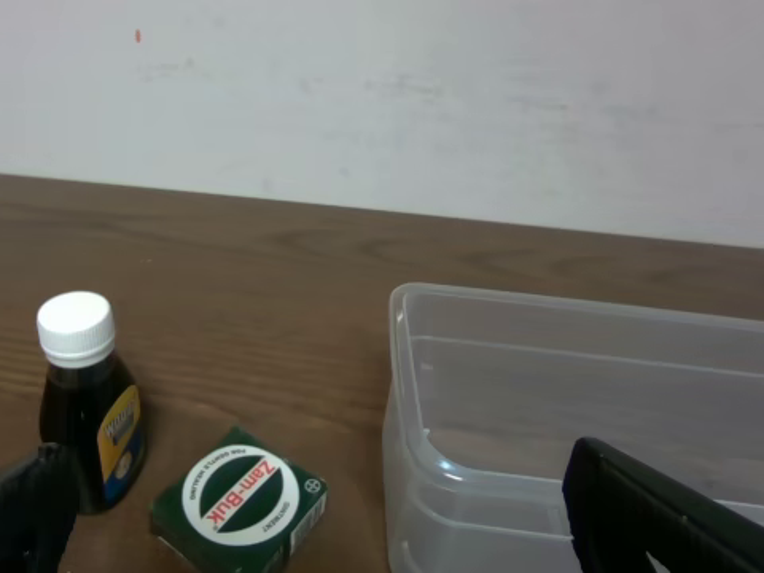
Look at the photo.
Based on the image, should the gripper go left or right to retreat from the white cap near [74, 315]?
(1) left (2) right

2

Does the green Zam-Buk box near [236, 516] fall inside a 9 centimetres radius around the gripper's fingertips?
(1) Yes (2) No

2

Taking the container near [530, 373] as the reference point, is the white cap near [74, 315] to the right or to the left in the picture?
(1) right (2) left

2

